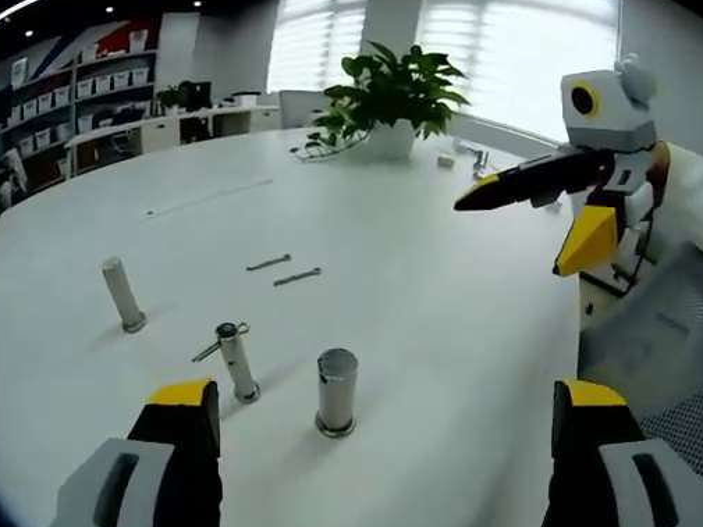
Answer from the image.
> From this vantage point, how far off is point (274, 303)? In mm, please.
263 mm
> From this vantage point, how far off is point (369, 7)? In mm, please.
2191 mm
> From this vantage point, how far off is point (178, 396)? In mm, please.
83 mm
